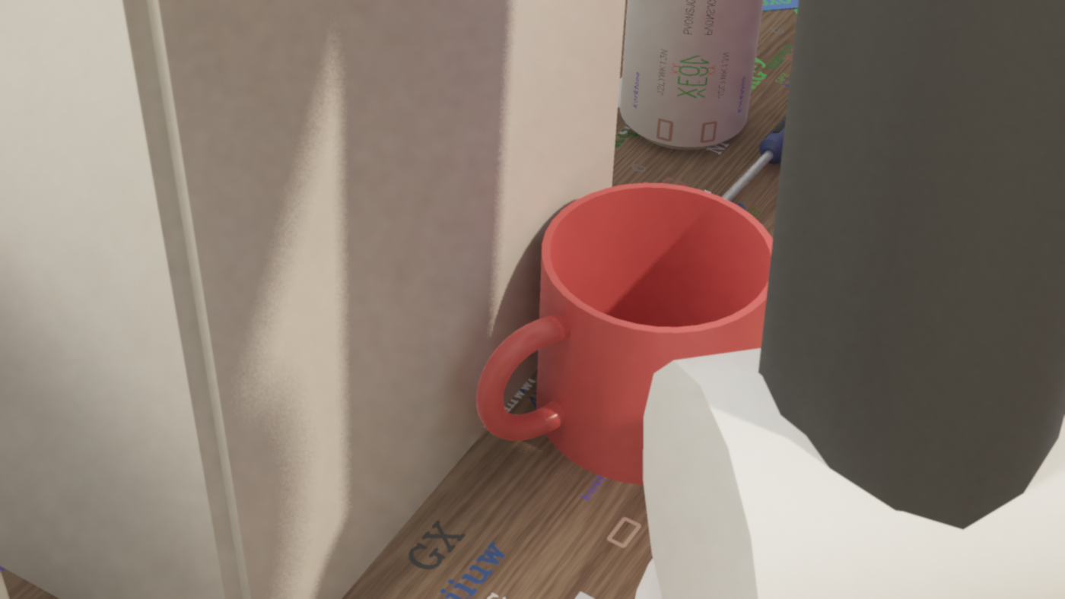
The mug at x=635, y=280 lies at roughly 0.629m from the camera.
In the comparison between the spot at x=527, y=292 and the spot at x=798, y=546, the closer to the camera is the spot at x=798, y=546.
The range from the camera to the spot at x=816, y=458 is 0.398m.
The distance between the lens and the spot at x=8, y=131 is 0.386m.
